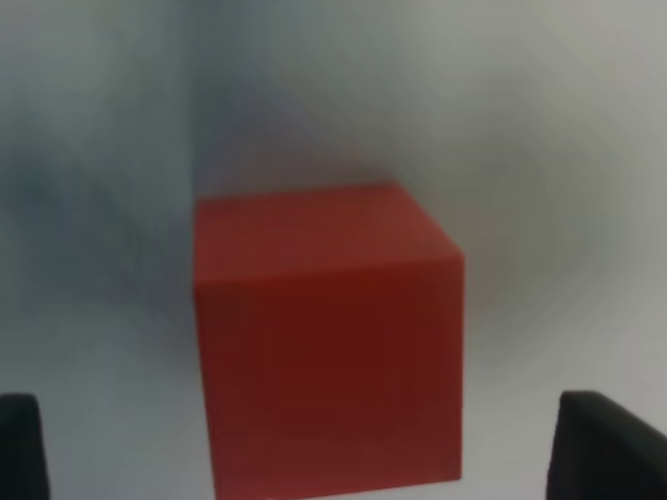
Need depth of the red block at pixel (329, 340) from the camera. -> around 0.116 meters
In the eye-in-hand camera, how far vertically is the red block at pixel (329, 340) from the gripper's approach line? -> up: 0.016 meters
